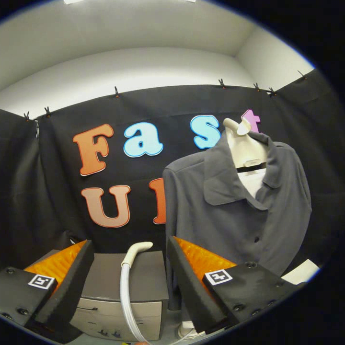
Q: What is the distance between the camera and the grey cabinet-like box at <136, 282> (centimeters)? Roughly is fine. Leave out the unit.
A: 35
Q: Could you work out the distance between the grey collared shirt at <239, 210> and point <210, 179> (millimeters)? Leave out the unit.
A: 108
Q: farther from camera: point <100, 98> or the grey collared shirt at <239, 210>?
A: point <100, 98>
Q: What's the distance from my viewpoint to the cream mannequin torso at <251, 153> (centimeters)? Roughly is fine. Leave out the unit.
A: 36
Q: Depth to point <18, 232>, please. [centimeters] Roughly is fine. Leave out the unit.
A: 49
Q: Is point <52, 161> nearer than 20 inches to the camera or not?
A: no
